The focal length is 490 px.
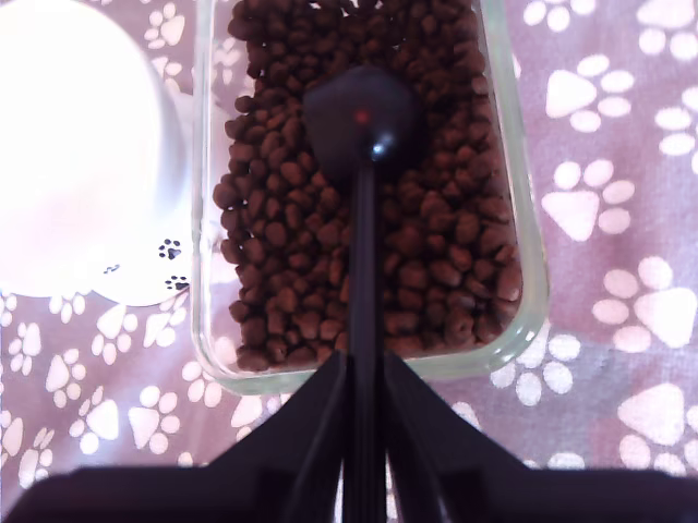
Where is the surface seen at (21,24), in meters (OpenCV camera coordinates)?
(-0.151, -0.108, 0.220)

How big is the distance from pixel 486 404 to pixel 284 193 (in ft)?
0.36

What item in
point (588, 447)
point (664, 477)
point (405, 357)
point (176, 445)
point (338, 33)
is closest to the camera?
point (664, 477)

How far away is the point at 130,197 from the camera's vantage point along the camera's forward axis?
20.8 cm

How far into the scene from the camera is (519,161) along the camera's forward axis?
0.453 feet

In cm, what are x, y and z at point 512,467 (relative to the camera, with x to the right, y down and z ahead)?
(2.3, 3.1, 7.5)

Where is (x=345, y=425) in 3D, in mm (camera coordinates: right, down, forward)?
(-3, 36, 112)

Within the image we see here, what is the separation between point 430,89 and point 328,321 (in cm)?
9.9

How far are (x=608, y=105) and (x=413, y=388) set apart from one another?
0.488 ft

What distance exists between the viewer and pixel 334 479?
4.22 inches

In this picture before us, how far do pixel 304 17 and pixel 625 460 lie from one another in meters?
0.21

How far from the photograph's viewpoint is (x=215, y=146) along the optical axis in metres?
0.19

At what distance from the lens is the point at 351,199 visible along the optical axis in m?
0.16

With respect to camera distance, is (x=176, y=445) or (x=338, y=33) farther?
(x=176, y=445)

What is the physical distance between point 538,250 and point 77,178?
19.3cm

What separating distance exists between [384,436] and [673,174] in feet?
0.47

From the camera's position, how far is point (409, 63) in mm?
205

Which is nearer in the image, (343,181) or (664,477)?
(664,477)

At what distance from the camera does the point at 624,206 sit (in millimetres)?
180

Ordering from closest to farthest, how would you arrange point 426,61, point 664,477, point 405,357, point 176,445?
point 664,477 → point 405,357 → point 426,61 → point 176,445

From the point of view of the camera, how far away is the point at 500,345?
0.13 metres

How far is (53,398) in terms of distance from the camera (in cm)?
28.3

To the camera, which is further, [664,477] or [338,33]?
[338,33]
